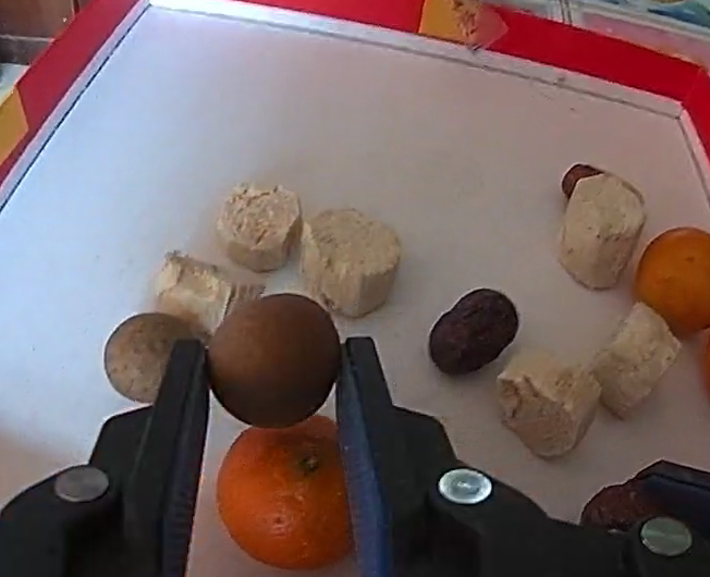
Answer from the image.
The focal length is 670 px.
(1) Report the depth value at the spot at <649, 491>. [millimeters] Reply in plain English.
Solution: Close to 132 mm.
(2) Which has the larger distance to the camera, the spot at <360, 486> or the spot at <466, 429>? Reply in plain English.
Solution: Probably the spot at <466, 429>.
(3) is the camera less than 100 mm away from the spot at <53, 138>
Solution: No.
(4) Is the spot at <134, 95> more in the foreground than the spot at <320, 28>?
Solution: Yes.
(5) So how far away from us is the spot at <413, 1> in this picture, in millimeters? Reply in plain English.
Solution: Around 260 mm.
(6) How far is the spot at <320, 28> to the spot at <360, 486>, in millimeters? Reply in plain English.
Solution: 224 mm or so.
